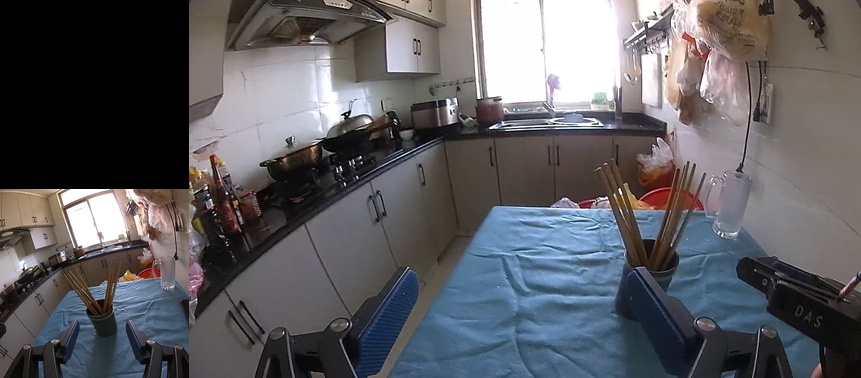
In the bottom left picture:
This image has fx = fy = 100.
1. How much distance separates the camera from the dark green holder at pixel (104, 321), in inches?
10.4
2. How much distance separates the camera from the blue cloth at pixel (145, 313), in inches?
13.0
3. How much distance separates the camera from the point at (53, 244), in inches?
79.6
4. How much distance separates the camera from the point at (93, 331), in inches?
13.2
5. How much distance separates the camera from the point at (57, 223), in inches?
73.5
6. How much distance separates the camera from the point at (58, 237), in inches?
79.6
